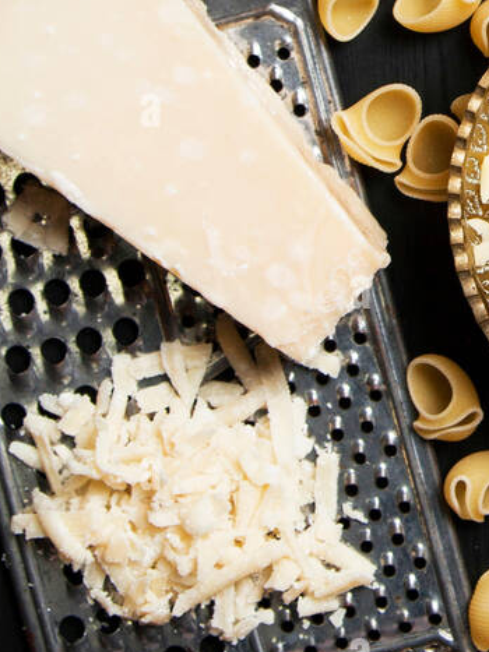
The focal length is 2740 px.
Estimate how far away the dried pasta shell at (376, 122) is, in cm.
62.5
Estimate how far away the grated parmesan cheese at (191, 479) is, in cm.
61.0
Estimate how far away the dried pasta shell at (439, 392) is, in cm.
62.4
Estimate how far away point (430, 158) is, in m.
0.624
